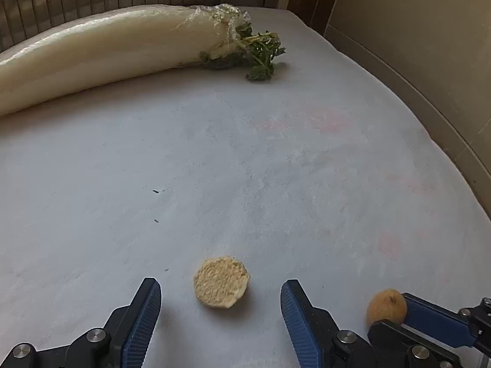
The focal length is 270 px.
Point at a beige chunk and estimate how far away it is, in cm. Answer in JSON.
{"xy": [222, 280], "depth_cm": 12.5}
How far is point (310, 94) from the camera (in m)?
0.23
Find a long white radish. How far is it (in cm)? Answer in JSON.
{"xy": [126, 43], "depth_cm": 17.4}
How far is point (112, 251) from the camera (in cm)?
14.0
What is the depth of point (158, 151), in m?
0.18
